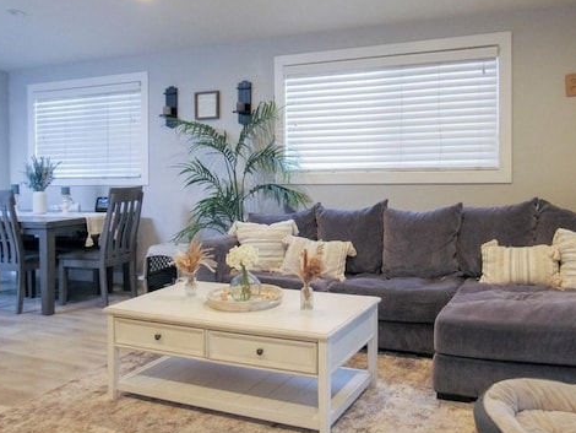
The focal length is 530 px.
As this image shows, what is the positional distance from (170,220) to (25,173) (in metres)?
2.07

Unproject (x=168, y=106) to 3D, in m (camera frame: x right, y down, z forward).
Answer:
(-1.15, -1.06, 5.16)

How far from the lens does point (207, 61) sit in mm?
4981

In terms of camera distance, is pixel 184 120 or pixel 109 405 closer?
pixel 109 405

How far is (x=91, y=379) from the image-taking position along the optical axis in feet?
9.99

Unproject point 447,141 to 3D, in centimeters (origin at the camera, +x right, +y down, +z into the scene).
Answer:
(125, -58, 408)

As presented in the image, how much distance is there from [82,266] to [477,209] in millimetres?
3330

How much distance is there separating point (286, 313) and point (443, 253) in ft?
4.94

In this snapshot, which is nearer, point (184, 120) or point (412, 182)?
point (412, 182)

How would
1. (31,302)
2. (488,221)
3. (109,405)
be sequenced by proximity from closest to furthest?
(109,405) → (488,221) → (31,302)

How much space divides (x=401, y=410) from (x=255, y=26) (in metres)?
3.27

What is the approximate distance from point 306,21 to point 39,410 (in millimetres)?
3256

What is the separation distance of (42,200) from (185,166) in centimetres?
144

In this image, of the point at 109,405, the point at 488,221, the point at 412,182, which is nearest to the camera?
the point at 109,405

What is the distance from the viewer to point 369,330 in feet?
9.00

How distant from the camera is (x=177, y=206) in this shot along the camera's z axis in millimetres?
5272

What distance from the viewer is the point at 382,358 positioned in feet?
10.6

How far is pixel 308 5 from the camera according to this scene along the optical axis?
13.1ft

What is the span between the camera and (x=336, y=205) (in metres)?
4.53

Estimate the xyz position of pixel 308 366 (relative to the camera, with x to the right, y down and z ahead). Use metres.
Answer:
(0.09, 0.62, 2.26)

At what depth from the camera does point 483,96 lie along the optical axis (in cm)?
394

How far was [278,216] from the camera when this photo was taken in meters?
4.28
